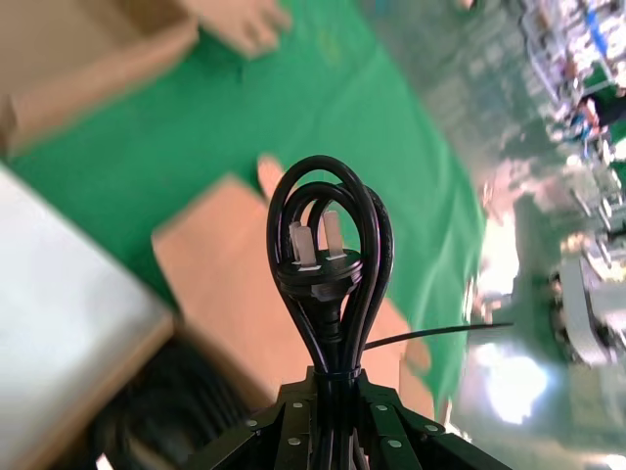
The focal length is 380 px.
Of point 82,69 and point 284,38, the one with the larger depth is point 284,38.
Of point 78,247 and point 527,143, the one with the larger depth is point 527,143.
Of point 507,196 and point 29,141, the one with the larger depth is point 507,196.
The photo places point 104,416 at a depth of 22 cm.
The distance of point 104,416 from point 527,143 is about 462 cm.
